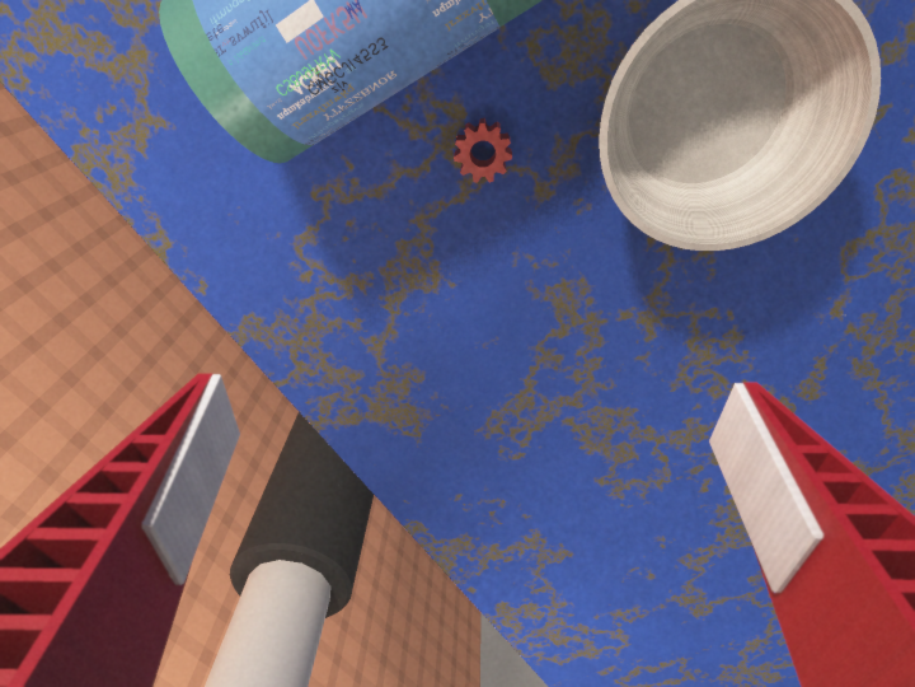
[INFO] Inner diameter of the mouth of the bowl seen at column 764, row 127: 96 mm
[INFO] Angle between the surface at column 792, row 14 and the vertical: 26 degrees
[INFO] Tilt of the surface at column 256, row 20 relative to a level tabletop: 12 degrees
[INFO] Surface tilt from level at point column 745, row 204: 64 degrees
